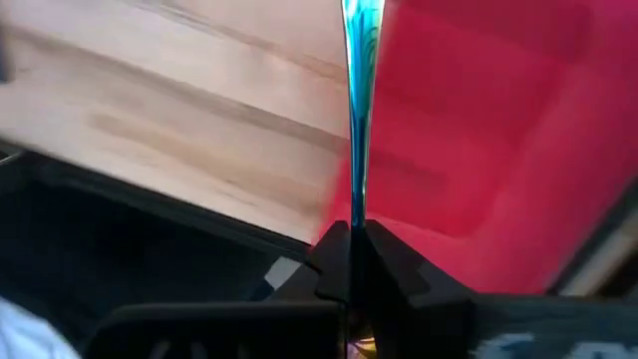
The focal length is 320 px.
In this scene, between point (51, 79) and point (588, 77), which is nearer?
point (588, 77)

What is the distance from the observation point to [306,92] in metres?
0.214

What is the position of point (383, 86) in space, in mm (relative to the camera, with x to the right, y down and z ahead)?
(37, -60, 207)

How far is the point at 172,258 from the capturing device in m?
0.291

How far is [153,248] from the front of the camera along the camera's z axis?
289mm

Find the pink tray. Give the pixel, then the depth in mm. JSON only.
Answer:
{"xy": [518, 131], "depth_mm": 209}

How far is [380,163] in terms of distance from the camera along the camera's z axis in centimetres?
22.9

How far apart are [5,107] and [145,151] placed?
11.1cm

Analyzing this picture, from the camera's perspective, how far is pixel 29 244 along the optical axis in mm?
299

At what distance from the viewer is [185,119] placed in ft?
0.761

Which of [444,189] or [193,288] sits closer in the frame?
[444,189]

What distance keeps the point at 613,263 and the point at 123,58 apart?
38.3 cm

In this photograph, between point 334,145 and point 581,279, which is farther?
point 581,279

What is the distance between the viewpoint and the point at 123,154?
0.821ft

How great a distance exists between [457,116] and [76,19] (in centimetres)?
25.7

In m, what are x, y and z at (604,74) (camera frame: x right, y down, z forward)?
(0.165, -0.063, 0.189)

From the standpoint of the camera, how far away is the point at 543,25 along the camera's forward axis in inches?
7.18

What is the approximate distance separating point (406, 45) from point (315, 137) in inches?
3.23
